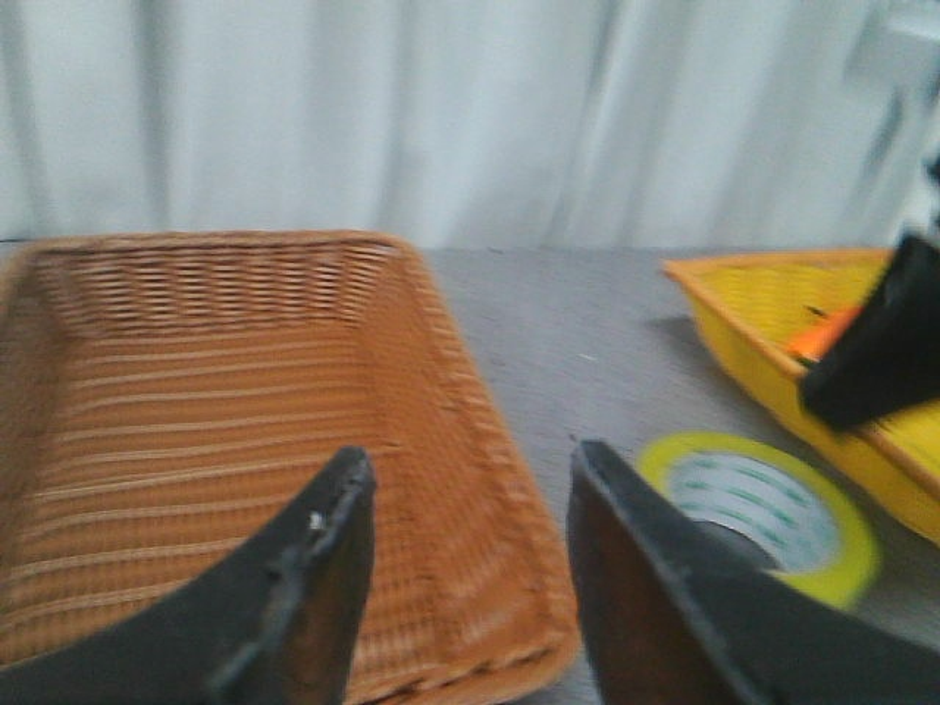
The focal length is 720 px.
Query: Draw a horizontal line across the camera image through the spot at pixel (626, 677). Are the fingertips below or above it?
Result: In the camera image, the fingertips are above the spot at pixel (626, 677).
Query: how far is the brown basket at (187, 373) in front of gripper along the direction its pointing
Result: Moving straight along its axis, the tool tip reaches the level of the brown basket at (187, 373) after 0.297 m.
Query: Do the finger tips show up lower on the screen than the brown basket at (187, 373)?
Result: Yes.
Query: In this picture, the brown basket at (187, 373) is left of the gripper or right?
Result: The brown basket at (187, 373) lies to the gripper's left.
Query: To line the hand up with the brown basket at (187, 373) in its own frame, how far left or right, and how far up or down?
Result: To line the gripper up with the brown basket at (187, 373) in its own frame, it should move 0.163 m left and 0.106 m down.
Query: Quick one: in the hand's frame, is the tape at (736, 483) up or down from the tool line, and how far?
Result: In the end effector's frame, the vertical correction needed to align with the tape at (736, 483) is 0.144 m down.
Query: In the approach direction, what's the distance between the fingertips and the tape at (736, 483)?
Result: In the gripper's forward direction, the gap from the tips to the tape at (736, 483) measures 0.234 m.
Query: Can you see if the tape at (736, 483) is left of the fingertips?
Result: no
